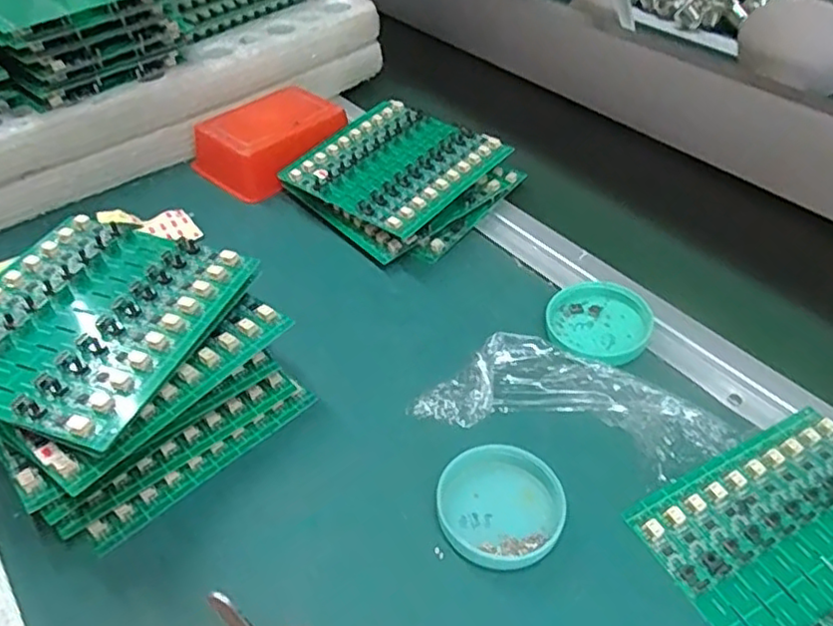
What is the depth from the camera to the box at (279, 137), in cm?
57.6
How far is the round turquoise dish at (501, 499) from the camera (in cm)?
33.5
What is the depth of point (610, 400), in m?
0.379
